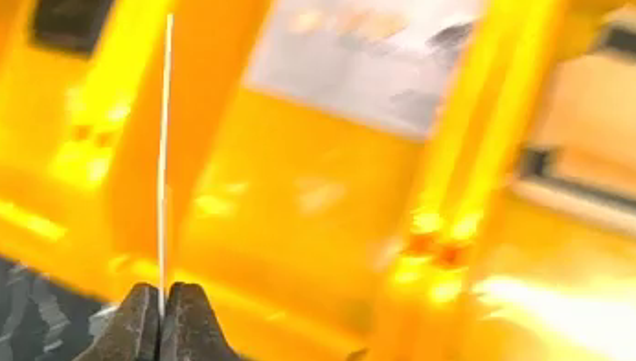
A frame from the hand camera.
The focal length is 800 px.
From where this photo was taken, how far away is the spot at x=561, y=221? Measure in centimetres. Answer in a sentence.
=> I'd say 26.9 centimetres.
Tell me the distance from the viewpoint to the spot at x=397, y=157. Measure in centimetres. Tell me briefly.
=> 27.7 centimetres.
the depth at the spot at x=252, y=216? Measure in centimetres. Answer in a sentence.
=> The depth is 28.3 centimetres.
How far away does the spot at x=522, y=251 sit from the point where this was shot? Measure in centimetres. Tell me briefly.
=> 26.9 centimetres from the camera.
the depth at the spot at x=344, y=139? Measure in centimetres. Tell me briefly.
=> About 28.2 centimetres.
